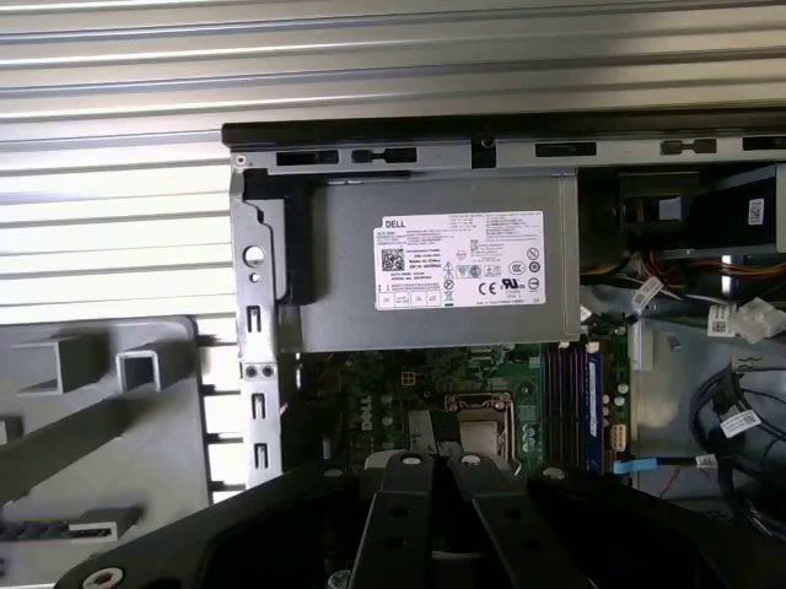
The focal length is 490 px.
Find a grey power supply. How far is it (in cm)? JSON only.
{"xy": [429, 263], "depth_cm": 22.3}
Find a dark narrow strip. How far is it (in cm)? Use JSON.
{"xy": [63, 530], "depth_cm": 36.9}
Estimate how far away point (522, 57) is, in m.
0.363
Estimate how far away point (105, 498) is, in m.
0.381
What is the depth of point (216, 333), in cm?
38.0
